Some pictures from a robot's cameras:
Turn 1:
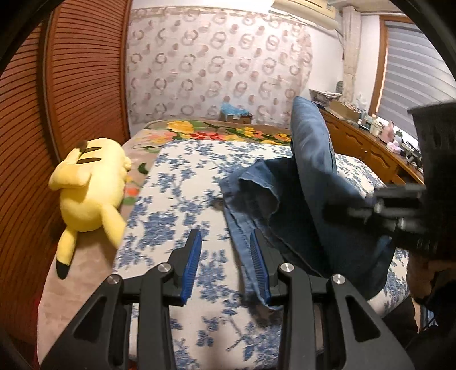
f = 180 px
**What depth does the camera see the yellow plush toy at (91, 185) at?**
Roughly 37.7 centimetres

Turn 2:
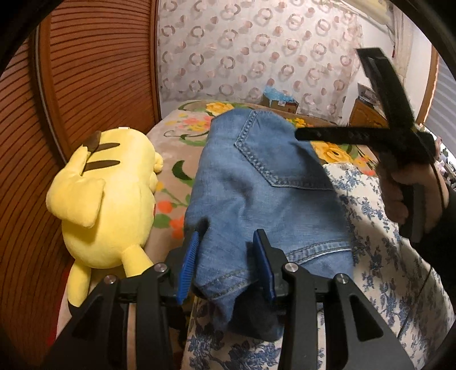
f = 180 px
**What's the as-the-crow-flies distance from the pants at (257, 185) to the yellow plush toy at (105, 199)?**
Roughly 28.3 centimetres

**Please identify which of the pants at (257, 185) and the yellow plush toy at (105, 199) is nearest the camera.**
The pants

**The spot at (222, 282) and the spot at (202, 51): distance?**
Roughly 191.1 centimetres

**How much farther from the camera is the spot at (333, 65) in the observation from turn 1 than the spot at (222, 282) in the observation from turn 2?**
151.8 centimetres

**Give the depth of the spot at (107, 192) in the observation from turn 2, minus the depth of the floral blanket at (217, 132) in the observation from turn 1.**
-94.8 centimetres

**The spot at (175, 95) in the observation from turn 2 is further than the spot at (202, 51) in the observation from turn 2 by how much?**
Roughly 35.3 centimetres

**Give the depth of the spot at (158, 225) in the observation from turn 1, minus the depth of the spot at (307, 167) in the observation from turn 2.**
3.8 centimetres

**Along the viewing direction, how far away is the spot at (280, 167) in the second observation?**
Roughly 18.4 centimetres

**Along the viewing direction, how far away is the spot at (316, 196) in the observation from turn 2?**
Roughly 16.5 centimetres

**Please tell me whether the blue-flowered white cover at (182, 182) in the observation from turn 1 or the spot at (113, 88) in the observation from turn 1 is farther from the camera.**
The spot at (113, 88) in the observation from turn 1

